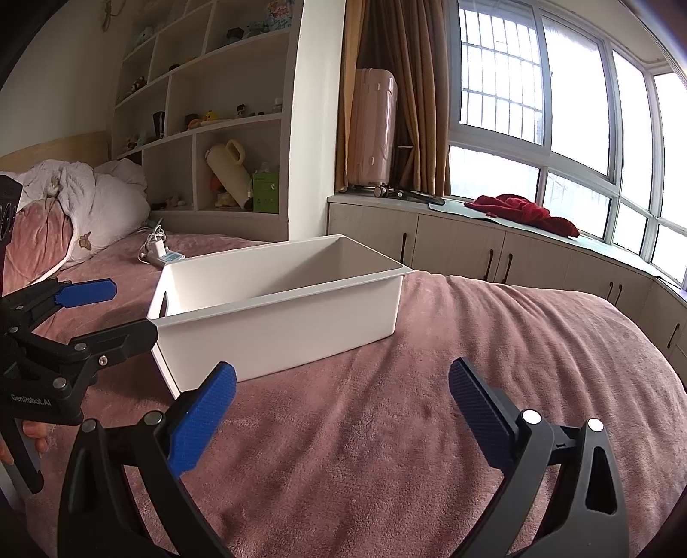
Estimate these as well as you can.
<question>Which is nearer to the camera, would you say: point 357,290 or point 329,446?</question>
<answer>Point 329,446</answer>
<question>checking depth order, point 397,108 or point 175,346 nearer the camera?</question>
<answer>Point 175,346</answer>
<question>Please report the distance between the lens and the bed near 387,429.</question>
<answer>21.0 cm</answer>
<question>depth check: point 429,236 vs point 465,124, which is farther</question>
<answer>Point 465,124</answer>
<question>How far does point 318,455 lie from the point of view of this shot?</question>
<answer>18.3 cm</answer>
